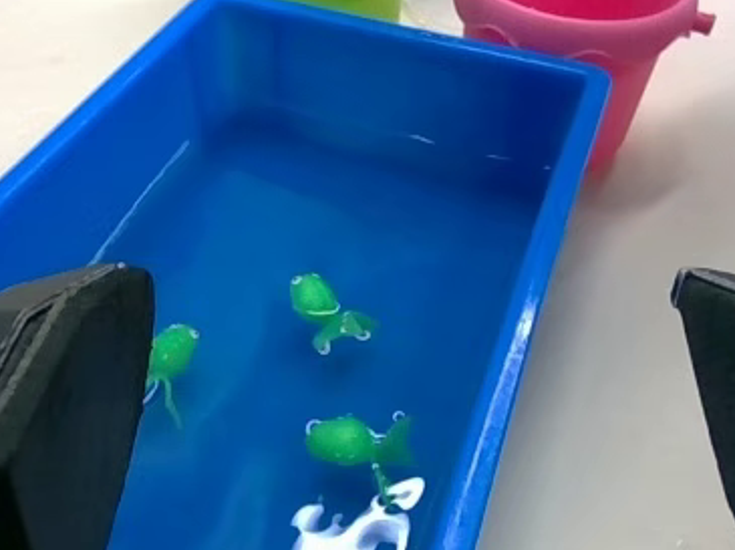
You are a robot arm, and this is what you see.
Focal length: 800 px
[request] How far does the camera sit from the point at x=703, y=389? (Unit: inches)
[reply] 4
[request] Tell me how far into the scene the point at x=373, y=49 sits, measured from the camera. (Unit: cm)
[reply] 35
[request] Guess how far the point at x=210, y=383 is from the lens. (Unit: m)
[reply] 0.28
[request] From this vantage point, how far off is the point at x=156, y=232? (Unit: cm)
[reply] 34
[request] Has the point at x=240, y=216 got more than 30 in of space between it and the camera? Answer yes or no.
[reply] No.
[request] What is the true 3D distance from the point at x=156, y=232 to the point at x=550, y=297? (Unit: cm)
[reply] 17
